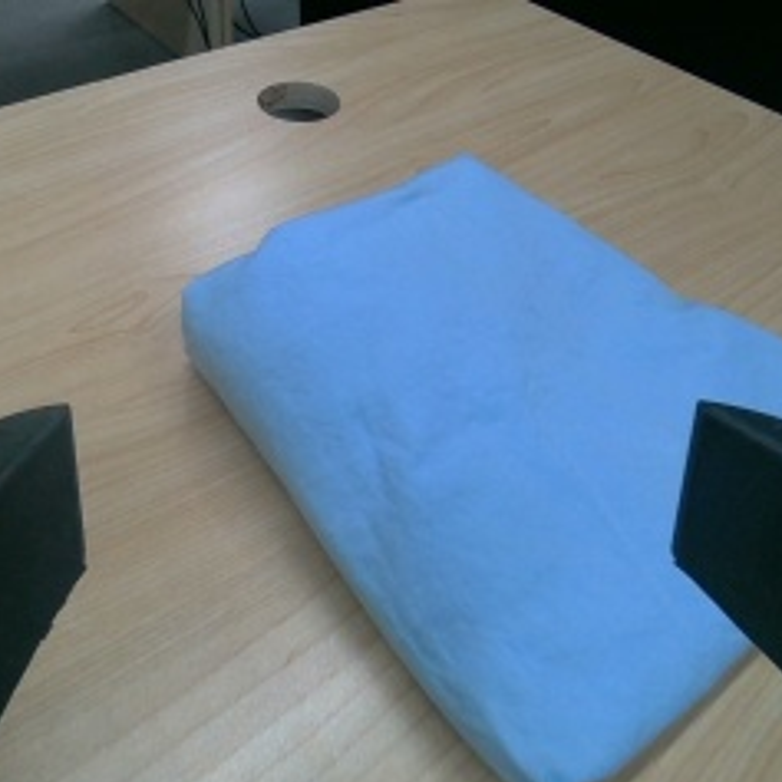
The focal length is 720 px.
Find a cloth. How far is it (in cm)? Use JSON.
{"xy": [526, 430], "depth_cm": 22.1}
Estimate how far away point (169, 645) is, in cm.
20.7
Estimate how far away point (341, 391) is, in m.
0.220
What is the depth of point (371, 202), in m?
0.275
